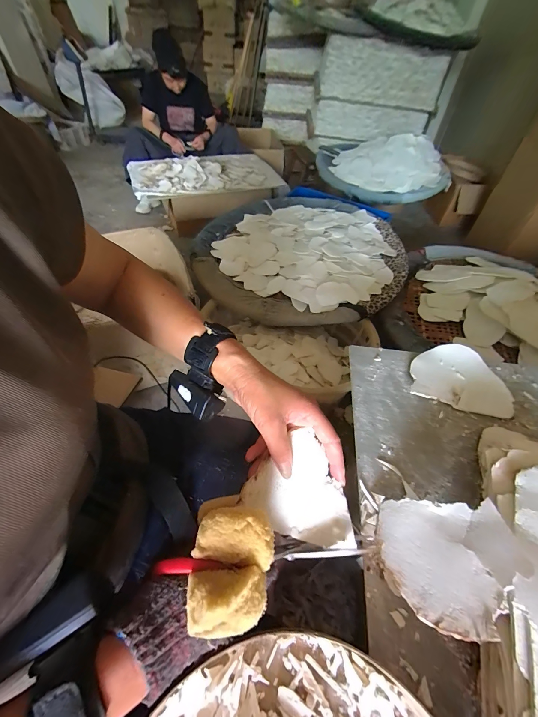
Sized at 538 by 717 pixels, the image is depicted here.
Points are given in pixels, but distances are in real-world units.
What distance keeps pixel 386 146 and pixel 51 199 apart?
2.263 metres

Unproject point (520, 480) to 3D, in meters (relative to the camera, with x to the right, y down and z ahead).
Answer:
(0.274, 0.133, 0.315)

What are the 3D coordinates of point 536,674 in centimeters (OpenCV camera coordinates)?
(20.1, 23.7, 21.6)

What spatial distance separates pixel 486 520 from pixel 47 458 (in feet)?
1.257

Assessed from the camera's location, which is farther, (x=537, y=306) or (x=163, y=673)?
(x=537, y=306)

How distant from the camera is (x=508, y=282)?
94.3 centimetres

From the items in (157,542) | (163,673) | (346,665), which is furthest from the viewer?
(157,542)

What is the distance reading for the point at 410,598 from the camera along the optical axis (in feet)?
0.944

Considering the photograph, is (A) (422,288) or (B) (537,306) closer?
(B) (537,306)

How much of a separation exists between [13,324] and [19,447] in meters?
0.072

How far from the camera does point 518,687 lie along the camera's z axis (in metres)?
0.217

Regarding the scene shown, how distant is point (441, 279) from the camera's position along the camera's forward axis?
41.93 inches

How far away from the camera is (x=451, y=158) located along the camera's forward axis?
7.112 ft

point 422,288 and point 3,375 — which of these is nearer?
point 3,375

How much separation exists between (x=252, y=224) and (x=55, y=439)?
1.364 metres

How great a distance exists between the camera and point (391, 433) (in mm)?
427

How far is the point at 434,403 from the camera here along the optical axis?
45.2 cm

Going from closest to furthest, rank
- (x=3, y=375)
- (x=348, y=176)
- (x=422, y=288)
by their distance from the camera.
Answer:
(x=3, y=375), (x=422, y=288), (x=348, y=176)

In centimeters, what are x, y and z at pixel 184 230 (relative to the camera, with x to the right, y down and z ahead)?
(-54.5, -82.6, 186.1)

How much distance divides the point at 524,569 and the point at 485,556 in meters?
0.028

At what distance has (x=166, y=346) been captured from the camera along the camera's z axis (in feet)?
1.101

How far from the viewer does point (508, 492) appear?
31.3cm

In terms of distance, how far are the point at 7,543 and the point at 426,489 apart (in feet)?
1.381
